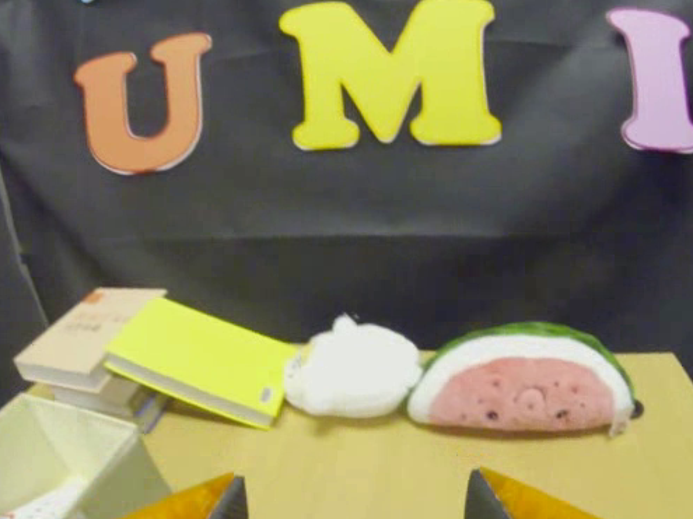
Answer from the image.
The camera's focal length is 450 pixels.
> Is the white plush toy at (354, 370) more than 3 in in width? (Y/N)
Y
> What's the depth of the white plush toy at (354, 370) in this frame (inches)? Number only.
22.3
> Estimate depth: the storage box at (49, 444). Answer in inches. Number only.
17.2
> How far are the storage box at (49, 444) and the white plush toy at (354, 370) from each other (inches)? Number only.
16.4
